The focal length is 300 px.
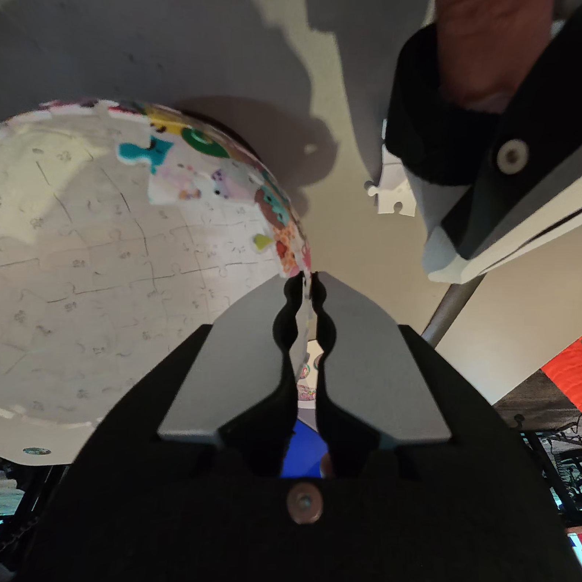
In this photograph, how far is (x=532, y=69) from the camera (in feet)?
0.146

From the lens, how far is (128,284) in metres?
0.172

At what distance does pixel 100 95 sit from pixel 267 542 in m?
0.177

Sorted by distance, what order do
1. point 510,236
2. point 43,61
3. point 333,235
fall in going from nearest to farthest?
point 510,236, point 43,61, point 333,235

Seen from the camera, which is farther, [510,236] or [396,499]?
[510,236]

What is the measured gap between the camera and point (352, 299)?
0.105 metres

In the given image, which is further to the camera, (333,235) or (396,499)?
(333,235)

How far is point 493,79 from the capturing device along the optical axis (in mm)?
60

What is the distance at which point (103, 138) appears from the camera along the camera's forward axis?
0.106m

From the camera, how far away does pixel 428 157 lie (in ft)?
0.241

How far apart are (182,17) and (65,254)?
0.114 metres

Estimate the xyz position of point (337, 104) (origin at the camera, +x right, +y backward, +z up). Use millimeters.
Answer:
(24, -142, 88)

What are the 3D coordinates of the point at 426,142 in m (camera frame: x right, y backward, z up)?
(0.034, -0.071, 0.036)

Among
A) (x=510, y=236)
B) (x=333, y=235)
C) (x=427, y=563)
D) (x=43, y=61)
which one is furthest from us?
(x=333, y=235)

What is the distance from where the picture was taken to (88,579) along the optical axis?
42 millimetres

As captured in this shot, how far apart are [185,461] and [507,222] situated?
0.085 m

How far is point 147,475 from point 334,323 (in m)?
0.061

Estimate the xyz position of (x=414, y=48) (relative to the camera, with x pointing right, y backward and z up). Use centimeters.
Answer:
(3.0, -7.1, 5.8)

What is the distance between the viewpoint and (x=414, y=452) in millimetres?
58

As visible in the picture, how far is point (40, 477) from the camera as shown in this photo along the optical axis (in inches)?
101.14

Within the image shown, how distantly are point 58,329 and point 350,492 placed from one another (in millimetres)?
151

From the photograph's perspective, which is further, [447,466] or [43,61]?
[43,61]

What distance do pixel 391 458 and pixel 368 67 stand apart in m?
0.152
